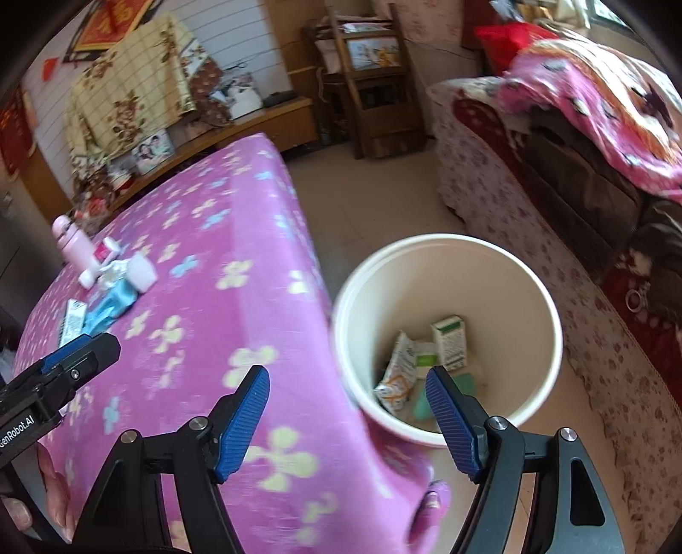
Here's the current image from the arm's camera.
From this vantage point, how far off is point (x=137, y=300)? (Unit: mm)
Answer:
274
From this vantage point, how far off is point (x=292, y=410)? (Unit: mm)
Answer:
158
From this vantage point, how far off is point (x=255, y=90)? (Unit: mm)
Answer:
1161
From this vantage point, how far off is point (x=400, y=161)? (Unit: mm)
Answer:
1221
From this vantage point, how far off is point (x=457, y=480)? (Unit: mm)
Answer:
428
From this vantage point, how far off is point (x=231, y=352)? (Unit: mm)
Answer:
195
